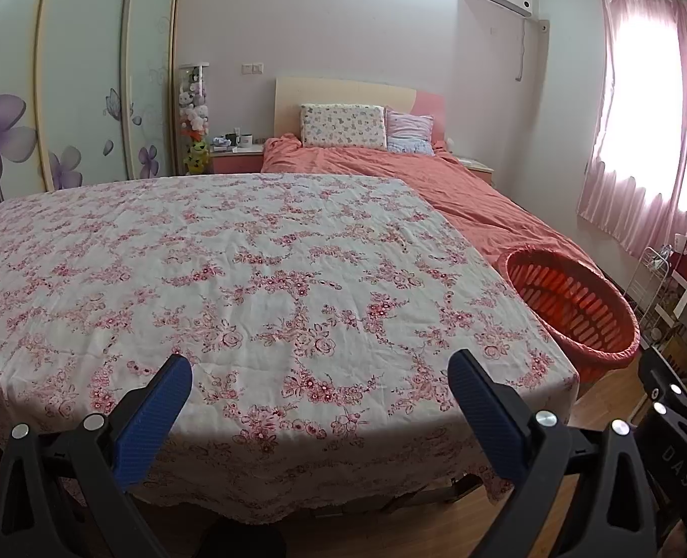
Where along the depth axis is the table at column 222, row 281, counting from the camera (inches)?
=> 12.1 inches.
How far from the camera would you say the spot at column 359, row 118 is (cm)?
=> 222.9 centimetres.
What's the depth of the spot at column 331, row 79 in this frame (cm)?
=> 221.4 centimetres.
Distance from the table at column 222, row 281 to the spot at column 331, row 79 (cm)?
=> 253.9 centimetres.
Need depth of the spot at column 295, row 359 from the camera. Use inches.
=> 9.2 inches.
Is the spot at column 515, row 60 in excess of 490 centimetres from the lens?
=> No.
